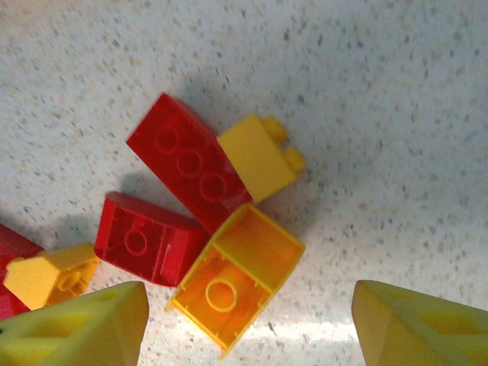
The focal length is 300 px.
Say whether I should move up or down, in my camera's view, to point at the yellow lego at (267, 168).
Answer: up
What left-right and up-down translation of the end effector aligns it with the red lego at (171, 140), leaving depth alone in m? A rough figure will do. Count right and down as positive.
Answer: (-0.04, -0.03)
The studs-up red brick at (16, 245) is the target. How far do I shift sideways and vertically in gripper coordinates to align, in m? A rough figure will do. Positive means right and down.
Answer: (-0.15, 0.04)
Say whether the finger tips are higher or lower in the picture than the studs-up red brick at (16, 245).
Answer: lower
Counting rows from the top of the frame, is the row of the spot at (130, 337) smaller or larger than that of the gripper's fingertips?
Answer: larger
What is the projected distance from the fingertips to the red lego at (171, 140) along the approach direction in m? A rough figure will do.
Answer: 0.07
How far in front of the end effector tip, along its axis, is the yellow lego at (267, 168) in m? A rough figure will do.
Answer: 0.04
